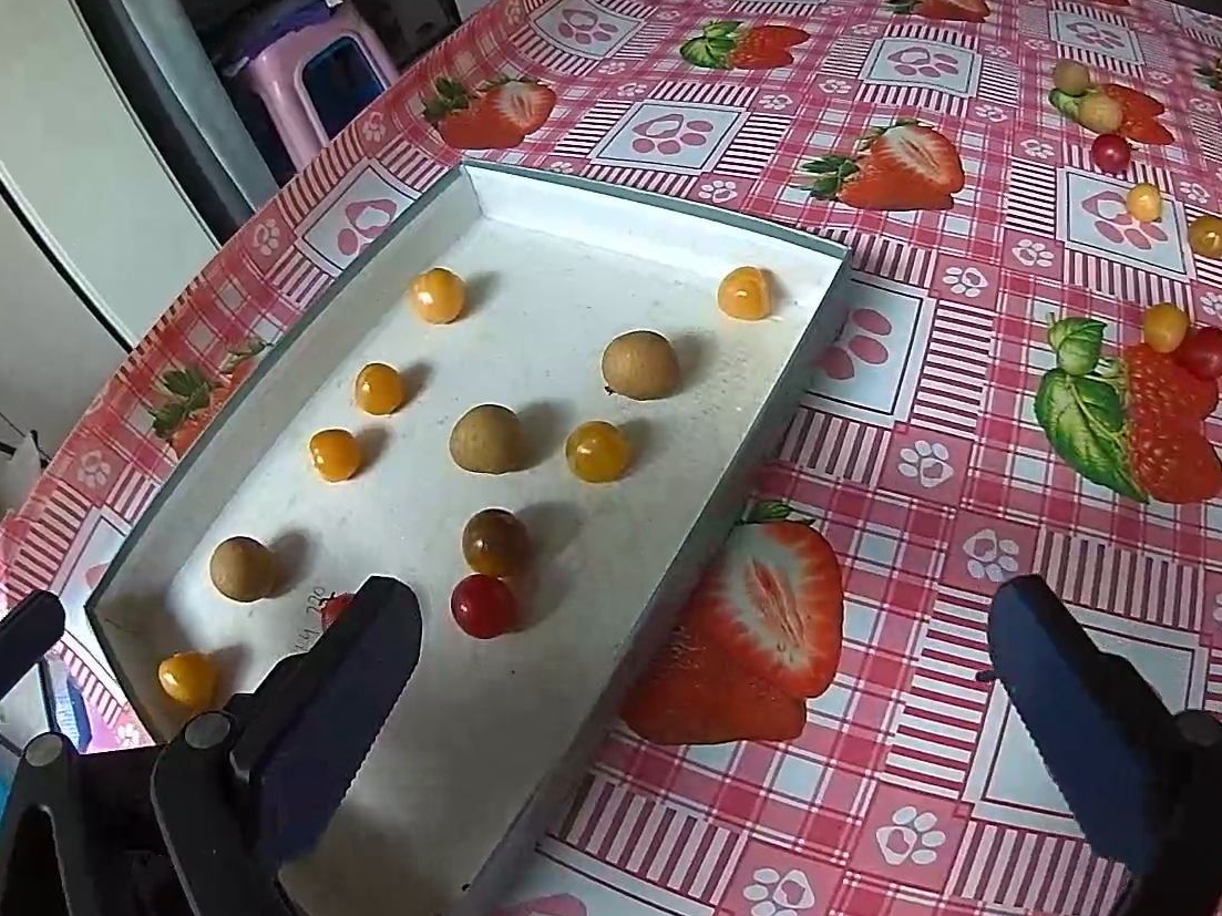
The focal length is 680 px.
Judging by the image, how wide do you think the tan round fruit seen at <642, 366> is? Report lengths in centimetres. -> 2.8
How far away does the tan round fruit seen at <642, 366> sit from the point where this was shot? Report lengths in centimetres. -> 24.0
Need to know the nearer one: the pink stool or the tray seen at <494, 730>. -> tray
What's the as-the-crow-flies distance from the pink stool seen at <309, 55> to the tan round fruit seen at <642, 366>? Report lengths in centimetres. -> 134.9
